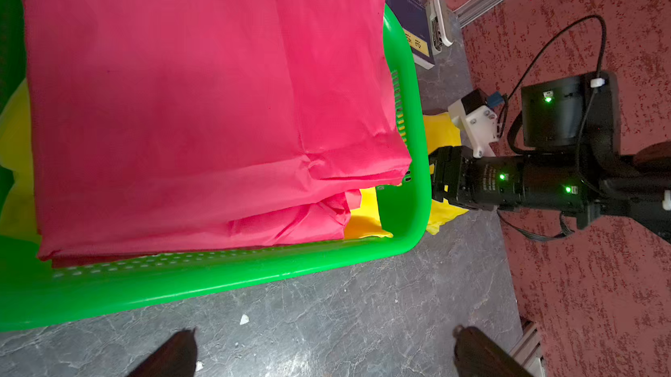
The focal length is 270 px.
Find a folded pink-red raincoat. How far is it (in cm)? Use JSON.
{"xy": [193, 94], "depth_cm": 15.7}
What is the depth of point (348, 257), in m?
0.22
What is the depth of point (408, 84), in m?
0.32
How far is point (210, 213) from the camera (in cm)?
16.5
